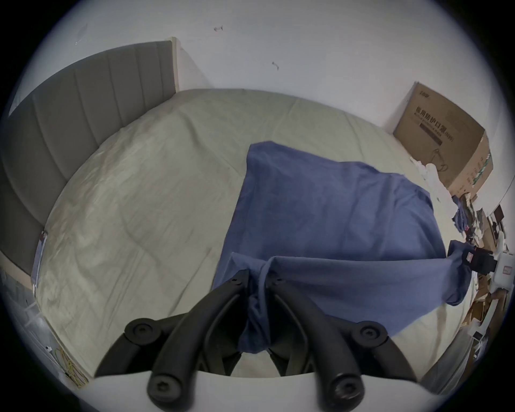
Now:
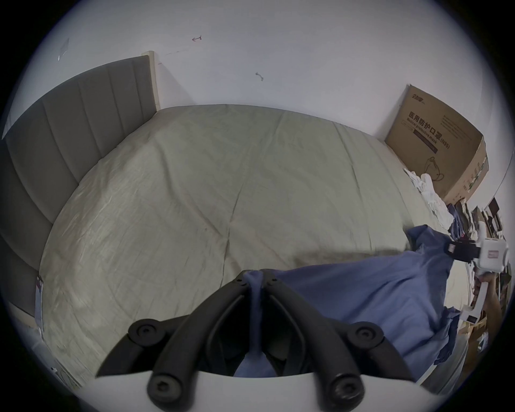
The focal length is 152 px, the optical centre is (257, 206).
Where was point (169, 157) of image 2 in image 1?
[194, 122]
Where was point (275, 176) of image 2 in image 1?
[290, 140]
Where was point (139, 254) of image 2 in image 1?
[163, 188]
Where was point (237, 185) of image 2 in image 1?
[257, 143]
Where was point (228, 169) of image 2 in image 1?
[249, 132]
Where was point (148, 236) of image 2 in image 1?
[174, 175]
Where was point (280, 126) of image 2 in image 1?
[294, 108]
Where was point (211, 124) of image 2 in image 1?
[231, 102]
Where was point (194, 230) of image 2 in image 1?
[219, 170]
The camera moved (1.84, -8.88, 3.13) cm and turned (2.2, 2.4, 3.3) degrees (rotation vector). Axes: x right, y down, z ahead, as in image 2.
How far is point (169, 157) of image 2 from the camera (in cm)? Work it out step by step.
Match in image 1: (194, 122)
Lens distortion: too large to triangulate
Estimated depth ≈ 34.3 cm
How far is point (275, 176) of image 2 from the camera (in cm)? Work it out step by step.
Match in image 1: (290, 140)
Lens distortion: too large to triangulate
Estimated depth ≈ 33.2 cm
